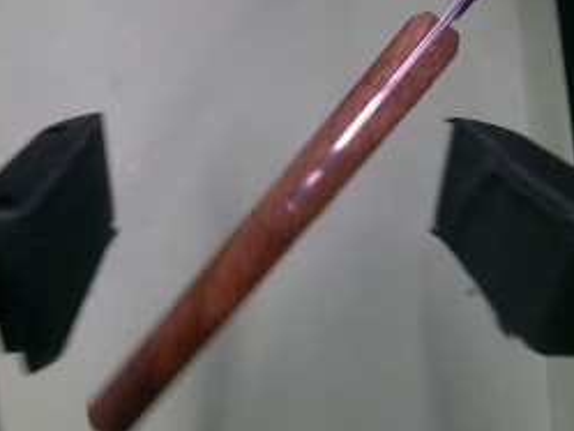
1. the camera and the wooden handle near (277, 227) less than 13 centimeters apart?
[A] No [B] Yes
[B] Yes
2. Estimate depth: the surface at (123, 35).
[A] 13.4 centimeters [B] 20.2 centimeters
[B] 20.2 centimeters
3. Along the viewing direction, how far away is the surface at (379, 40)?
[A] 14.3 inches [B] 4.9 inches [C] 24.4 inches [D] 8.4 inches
[D] 8.4 inches
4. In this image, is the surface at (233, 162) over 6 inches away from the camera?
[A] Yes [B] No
[A] Yes
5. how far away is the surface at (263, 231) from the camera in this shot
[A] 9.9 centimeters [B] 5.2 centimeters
[A] 9.9 centimeters
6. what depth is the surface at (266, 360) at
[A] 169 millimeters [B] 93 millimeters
[A] 169 millimeters
